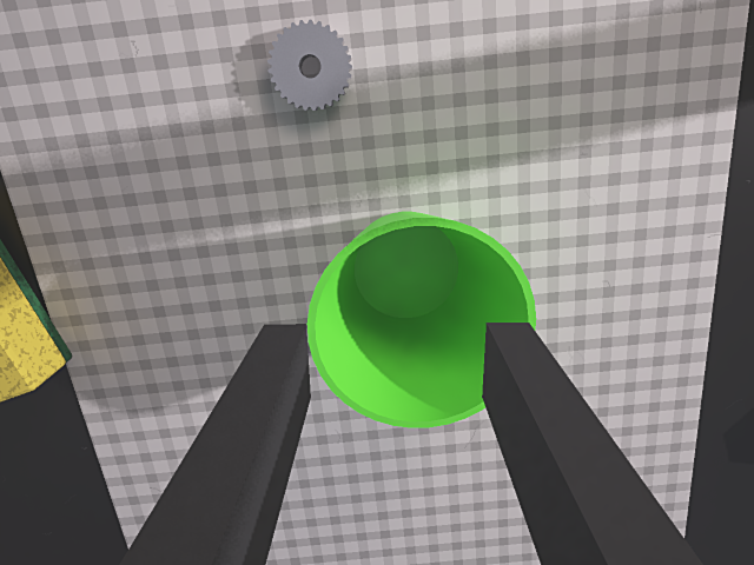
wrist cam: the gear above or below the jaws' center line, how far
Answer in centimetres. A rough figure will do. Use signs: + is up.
9

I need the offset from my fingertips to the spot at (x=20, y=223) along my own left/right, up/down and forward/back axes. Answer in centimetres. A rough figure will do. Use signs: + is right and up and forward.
(-19, 1, 14)

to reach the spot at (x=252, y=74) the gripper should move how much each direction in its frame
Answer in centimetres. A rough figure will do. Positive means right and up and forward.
(-7, 8, 14)

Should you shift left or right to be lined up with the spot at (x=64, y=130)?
left

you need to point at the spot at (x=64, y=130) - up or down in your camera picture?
up

